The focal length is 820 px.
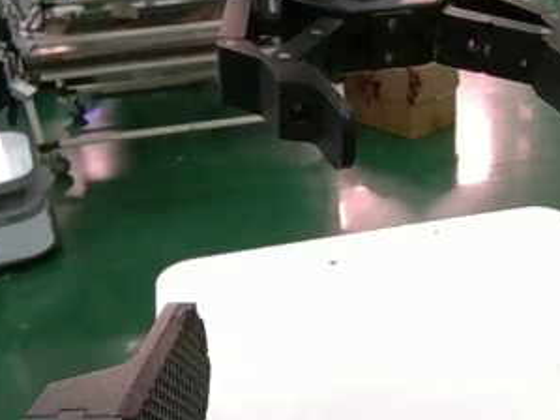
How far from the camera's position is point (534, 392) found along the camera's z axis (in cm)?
82.9

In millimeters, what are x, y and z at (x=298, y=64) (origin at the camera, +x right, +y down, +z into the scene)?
(9, -57, 330)

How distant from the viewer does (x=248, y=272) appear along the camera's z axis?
1.104 m

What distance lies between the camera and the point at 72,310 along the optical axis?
2.577m

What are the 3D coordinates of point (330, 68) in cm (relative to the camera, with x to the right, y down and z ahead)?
(2.5, -6.5, 38.7)

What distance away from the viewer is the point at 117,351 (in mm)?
2366

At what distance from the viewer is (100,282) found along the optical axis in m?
2.706

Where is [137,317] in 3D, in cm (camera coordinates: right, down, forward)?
(-41.0, 32.2, 249.3)

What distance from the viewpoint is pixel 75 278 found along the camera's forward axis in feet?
8.986

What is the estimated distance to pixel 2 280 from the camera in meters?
2.769

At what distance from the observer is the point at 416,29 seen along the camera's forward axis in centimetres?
38.5

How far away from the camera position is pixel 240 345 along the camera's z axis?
96.7 centimetres
